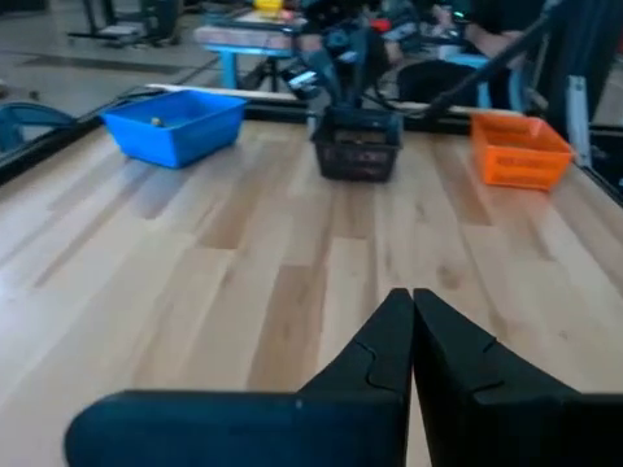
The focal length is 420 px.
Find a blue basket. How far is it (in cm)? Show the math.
Pixel: (173, 138)
Endpoints: (118, 144), (243, 113)
Span in pixels = √((243 - 118)² + (144 - 113)²) = 129 px
Physical span ≈ 16.3 cm
Depth = focal length × physical span / span in pixels = 420 × 16.3 / 129 = 53.1 cm
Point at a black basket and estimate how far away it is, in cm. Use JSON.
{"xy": [369, 129], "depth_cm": 63.4}
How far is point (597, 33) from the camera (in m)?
0.643
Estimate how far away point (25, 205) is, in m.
0.424
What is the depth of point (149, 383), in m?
0.265
